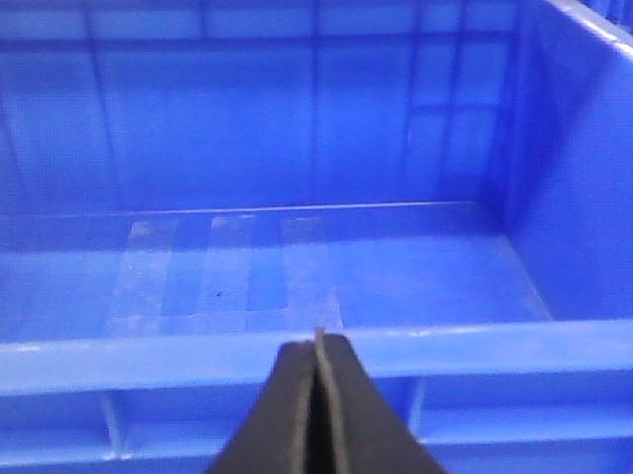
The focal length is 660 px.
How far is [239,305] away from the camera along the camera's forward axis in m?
0.40

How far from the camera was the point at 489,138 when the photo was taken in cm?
46.3

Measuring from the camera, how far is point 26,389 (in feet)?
0.46

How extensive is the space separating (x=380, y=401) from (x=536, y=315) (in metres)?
0.33

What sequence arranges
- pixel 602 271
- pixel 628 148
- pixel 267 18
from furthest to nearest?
1. pixel 267 18
2. pixel 602 271
3. pixel 628 148

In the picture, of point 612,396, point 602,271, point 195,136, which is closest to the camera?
point 612,396

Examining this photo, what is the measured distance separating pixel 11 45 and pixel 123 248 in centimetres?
14.4

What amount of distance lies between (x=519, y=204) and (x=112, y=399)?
34.2 cm

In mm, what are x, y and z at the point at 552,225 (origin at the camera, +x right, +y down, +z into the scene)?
(137, -7, 389)

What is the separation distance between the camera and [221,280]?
0.42m

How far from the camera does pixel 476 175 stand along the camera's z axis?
0.48 meters

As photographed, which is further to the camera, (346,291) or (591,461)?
(346,291)

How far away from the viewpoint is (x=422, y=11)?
0.41 metres

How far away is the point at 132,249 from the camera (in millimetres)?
445

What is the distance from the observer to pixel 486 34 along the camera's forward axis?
16.62 inches

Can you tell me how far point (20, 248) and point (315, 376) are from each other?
0.40m

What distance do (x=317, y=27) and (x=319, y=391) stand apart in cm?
34.7

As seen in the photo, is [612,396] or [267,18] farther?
[267,18]

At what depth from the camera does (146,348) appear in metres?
0.15

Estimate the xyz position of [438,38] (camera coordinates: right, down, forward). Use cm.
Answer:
(7.8, -12.7, 42.0)

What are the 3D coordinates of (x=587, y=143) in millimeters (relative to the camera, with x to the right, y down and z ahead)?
(140, -49, 346)

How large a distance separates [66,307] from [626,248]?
0.31 metres

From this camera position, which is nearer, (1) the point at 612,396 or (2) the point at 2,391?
(2) the point at 2,391
